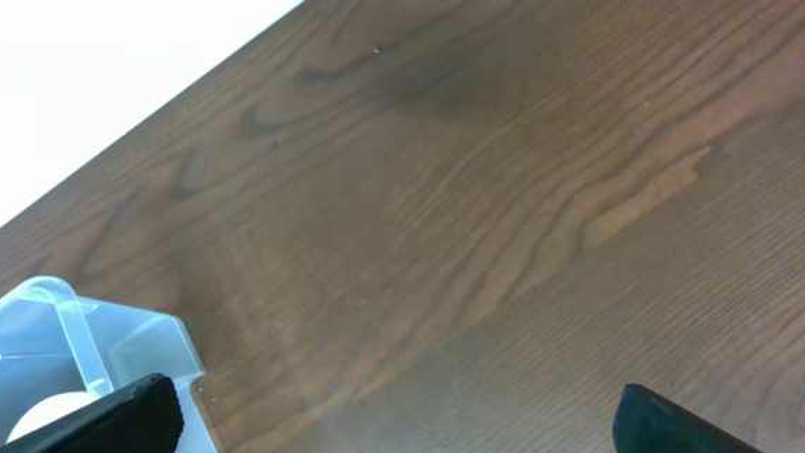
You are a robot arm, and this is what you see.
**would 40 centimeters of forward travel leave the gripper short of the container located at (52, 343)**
no

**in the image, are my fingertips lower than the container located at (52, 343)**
yes

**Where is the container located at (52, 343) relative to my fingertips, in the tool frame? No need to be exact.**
11 inches left, 6 inches down and 9 inches forward

